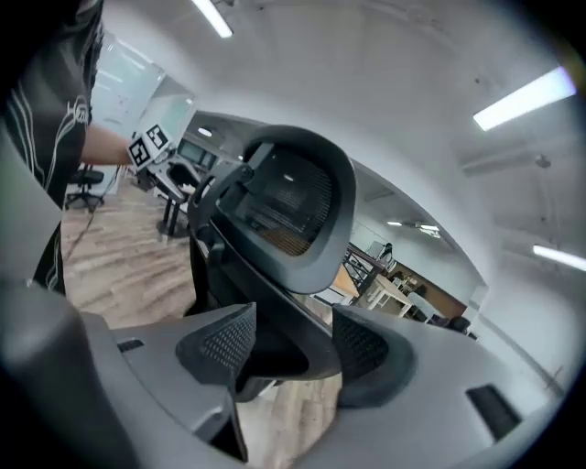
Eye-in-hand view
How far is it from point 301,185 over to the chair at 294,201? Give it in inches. 1.0
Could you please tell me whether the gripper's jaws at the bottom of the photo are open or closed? They are open.
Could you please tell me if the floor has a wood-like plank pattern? Yes, it does.
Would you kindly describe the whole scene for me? This is a wide fisheye view of an indoor, office-like room, with a dark mesh-backed piece of furniture, apparently an office chair, in the centre beyond the gripper's jaws. A person in dark clothing stands on the left, with a device bearing black-and-white square markers near their arm. Tables and other furniture are visible in the background under a white ceiling.
